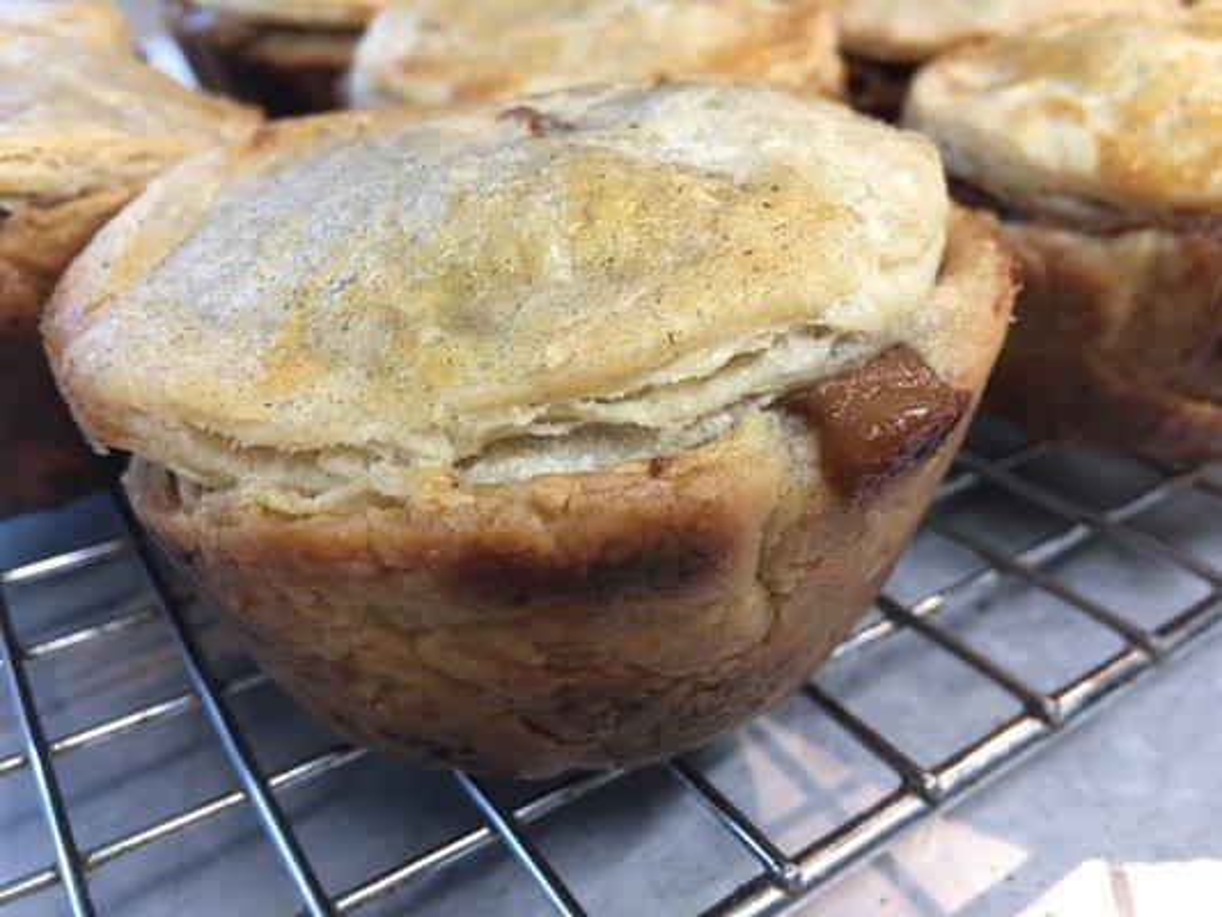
The span of the golden baked pie at (542, 406) from edge to edge is 0.09 m.
The actual length of the flaky pastry lid at (496, 271) is close to 0.09 m.
